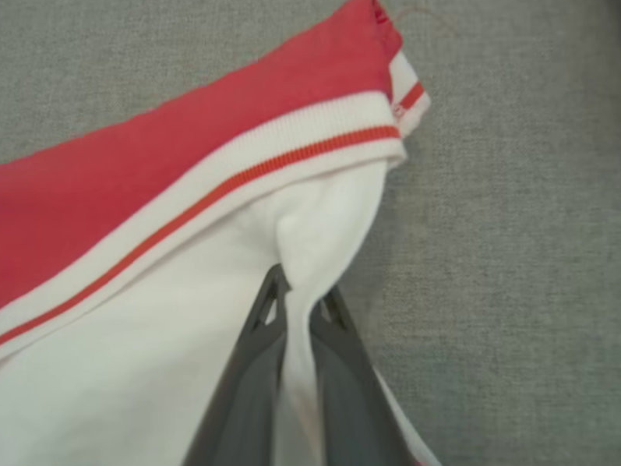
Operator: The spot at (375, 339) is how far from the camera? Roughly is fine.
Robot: 13 centimetres.
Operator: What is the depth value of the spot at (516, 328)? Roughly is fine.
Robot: 13 centimetres.
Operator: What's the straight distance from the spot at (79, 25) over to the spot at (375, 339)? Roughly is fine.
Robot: 19 centimetres.
